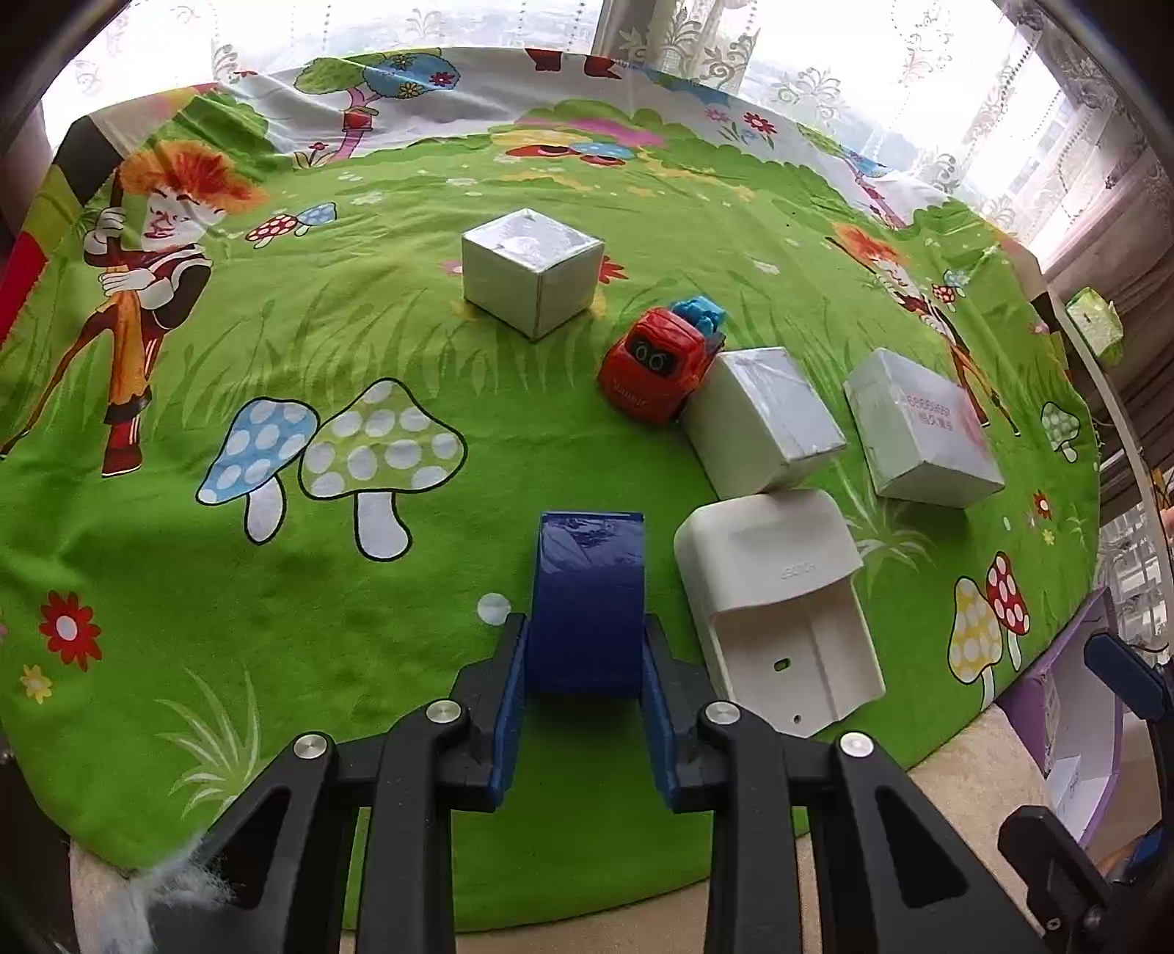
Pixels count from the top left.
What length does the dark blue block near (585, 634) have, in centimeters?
4.5 cm

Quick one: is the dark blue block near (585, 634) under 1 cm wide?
No

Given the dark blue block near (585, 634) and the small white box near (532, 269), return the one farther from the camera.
The small white box

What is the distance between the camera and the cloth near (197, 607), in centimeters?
10.6 cm

